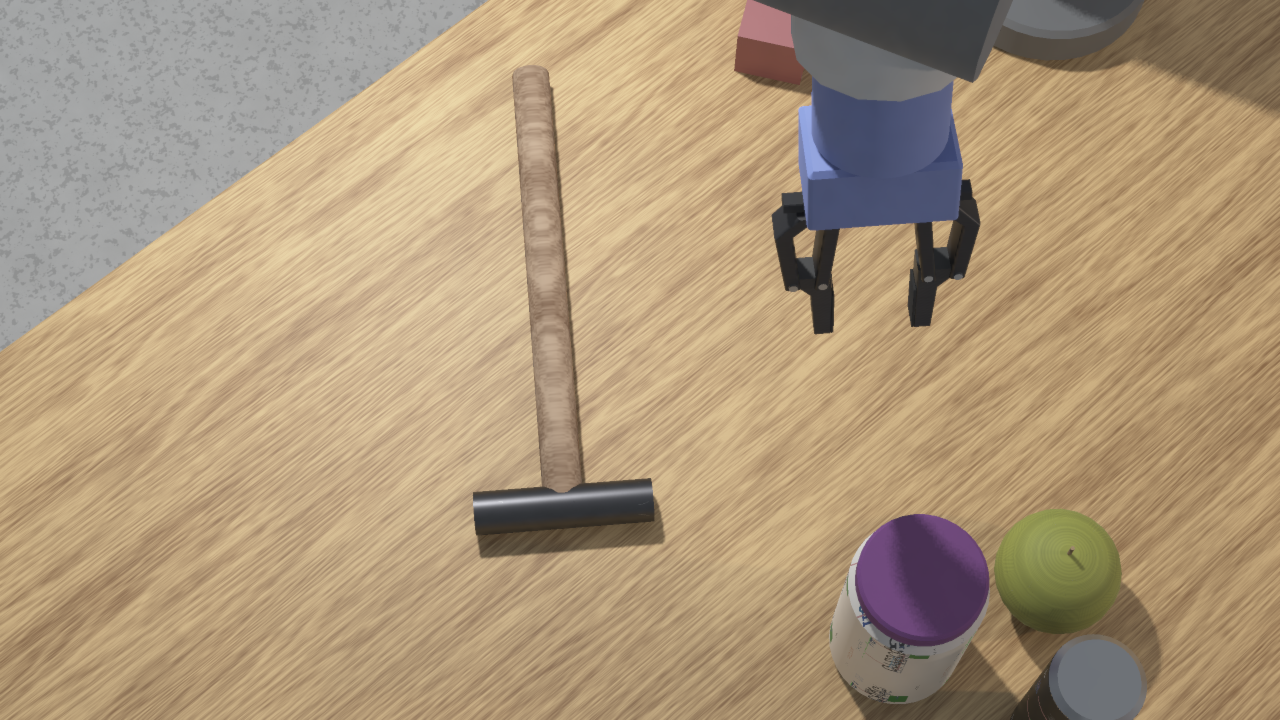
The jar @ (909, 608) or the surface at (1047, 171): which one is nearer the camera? The jar @ (909, 608)
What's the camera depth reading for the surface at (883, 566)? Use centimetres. 113 centimeters
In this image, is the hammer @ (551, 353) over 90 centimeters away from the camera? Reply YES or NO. YES
